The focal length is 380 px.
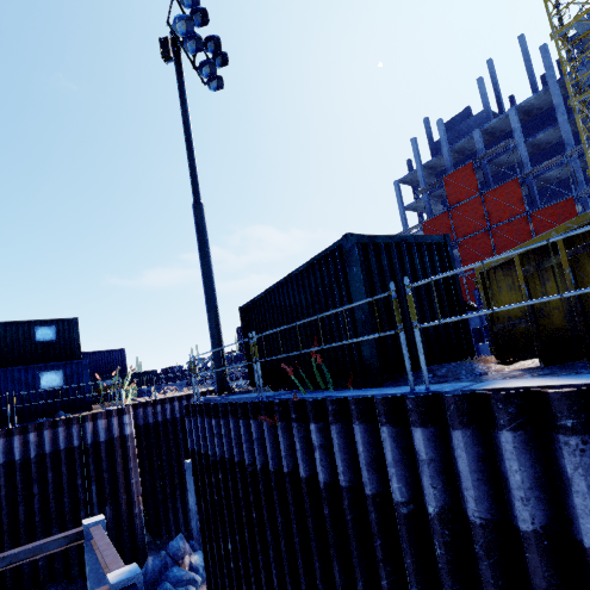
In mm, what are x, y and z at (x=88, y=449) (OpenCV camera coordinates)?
(-8769, 6629, 15822)

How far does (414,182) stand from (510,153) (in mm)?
15400

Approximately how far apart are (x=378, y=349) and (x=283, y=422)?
2.09 m

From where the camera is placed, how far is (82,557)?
48.5ft

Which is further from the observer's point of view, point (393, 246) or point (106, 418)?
point (106, 418)

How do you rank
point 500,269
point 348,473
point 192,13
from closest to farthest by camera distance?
point 348,473 < point 500,269 < point 192,13

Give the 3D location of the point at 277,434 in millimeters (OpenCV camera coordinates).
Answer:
(-330, 2590, 6877)

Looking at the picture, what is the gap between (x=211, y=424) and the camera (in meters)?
9.28

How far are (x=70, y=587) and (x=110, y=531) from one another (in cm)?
218

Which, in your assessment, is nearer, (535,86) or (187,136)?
(187,136)

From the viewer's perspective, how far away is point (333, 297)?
7.07 meters

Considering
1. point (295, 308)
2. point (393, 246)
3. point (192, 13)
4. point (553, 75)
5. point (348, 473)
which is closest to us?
point (348, 473)

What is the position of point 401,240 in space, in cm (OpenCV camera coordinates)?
(195, -98, 708)

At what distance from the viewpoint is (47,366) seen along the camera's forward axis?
704 inches

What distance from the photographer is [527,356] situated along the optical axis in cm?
558

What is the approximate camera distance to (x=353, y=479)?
17.1 feet

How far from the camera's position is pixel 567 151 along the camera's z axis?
35981 millimetres

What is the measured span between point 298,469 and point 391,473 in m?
2.31

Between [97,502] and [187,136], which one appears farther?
[97,502]

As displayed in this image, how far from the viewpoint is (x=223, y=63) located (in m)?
13.8

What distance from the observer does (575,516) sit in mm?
3008

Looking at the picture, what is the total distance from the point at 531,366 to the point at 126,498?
1716 centimetres

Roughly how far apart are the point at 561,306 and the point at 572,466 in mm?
2419
